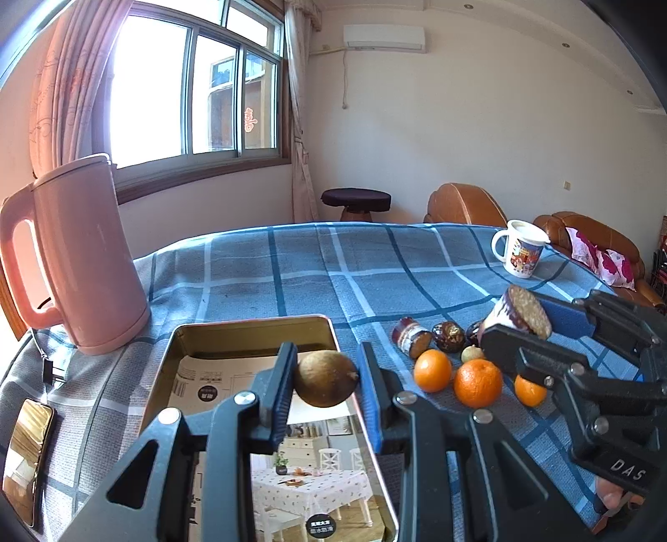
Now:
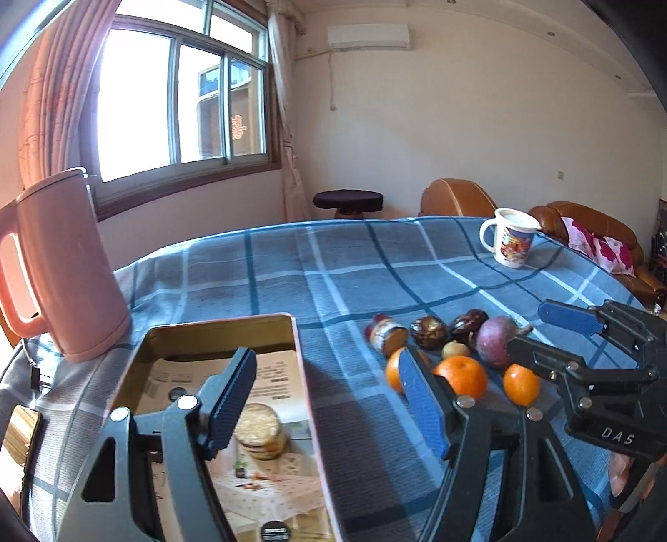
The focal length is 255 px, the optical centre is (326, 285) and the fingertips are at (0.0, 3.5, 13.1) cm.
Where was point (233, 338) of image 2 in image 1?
[265, 337]
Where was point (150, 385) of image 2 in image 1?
[178, 383]
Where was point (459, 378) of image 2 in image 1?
[480, 379]
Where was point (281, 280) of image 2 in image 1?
[305, 280]
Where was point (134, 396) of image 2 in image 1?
[164, 395]
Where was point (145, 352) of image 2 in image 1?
[174, 349]
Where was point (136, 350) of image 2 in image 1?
[165, 347]
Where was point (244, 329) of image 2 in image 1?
[278, 329]
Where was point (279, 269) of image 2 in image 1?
[302, 269]
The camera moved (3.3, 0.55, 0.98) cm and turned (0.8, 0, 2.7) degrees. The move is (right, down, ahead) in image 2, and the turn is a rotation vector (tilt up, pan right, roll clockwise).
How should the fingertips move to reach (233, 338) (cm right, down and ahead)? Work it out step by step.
Match in image 1: (265, 337)
Lens distortion: too large to triangulate
Depth ~ 22.6 cm
Right of the camera ~ -8.7 cm
Down from the camera ~ 5.0 cm
From the fingertips = (right, down, depth) - fingertips = (-8.7, 5.0, 22.6) - (0.0, 3.5, 13.1) = (-8.7, 1.5, 9.5) cm
Between the fingers? no
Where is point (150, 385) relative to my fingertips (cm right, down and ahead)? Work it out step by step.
Match in image 1: (178, 383)
Lens distortion: too large to triangulate
Depth ~ 18.3 cm
Right of the camera ~ -16.3 cm
Down from the camera ~ 9.3 cm
From the fingertips = (right, down, depth) - fingertips = (-16.3, 9.3, 18.3) - (0.0, 3.5, 13.1) = (-16.3, 5.8, 5.2) cm
Between the fingers? no
